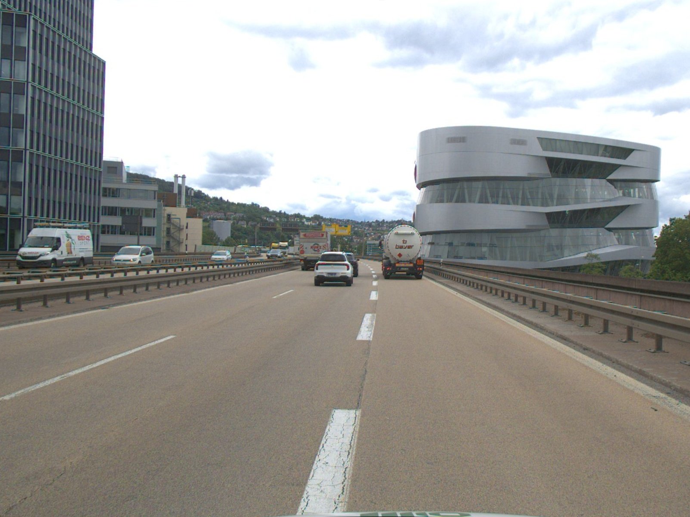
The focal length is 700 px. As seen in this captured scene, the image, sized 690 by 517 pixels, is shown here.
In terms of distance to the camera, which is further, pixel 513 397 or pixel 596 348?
pixel 596 348

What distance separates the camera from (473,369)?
9567 millimetres

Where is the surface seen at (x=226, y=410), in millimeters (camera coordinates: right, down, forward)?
(-1172, 1438, 6983)

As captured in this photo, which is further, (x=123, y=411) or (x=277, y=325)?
(x=277, y=325)

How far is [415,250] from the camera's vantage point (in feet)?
145

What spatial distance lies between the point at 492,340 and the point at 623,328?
10.4 ft

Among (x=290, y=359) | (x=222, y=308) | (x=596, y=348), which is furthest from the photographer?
(x=222, y=308)

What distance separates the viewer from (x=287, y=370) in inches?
372

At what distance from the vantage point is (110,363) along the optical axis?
32.5 ft

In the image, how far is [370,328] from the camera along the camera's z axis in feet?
49.0

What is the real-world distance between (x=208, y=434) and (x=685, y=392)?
5388 millimetres

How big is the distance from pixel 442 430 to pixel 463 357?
459 cm

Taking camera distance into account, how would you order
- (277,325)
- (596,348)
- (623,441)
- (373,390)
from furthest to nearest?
(277,325) > (596,348) > (373,390) > (623,441)

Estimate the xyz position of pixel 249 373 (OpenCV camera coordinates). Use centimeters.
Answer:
(-126, 144, 919)

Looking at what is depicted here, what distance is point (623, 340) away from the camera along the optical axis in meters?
12.2

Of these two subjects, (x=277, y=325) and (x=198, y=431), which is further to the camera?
(x=277, y=325)

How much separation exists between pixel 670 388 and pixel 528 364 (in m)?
2.20

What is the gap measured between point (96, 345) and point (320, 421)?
6573 millimetres

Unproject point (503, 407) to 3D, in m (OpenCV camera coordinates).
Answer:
(1.64, 1.47, 7.14)

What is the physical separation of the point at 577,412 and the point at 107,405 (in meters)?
4.77

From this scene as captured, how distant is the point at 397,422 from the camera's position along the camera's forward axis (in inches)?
252

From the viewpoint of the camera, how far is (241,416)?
6.71m

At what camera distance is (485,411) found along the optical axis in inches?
274
